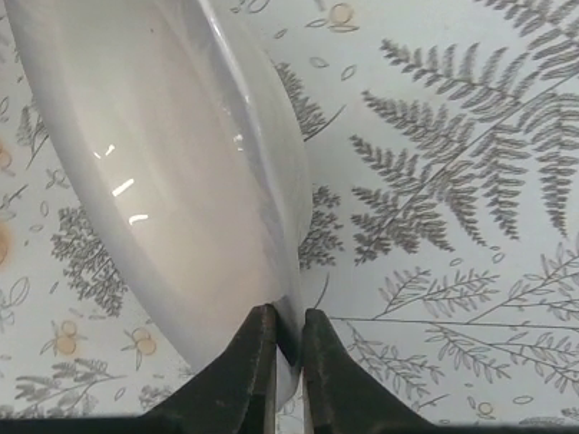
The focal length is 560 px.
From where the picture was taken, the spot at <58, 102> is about 7.4 inches away.
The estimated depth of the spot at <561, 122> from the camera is 8.1 inches.
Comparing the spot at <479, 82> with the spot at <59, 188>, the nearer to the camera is the spot at <479, 82>.
